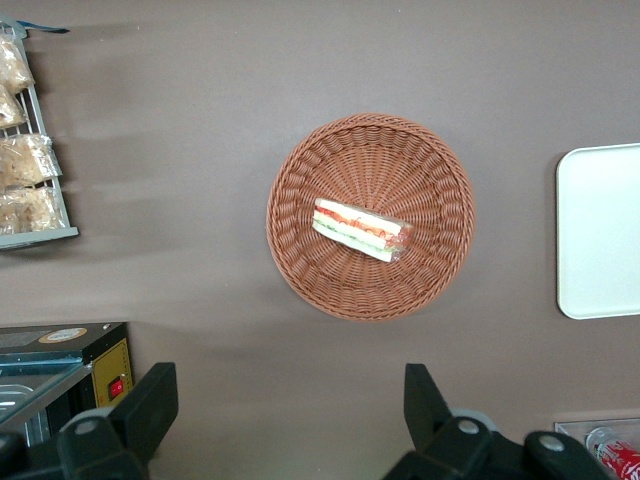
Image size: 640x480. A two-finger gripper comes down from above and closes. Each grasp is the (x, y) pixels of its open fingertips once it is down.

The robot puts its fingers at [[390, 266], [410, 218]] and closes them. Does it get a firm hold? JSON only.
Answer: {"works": true}

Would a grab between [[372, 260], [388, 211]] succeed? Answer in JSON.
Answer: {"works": true}

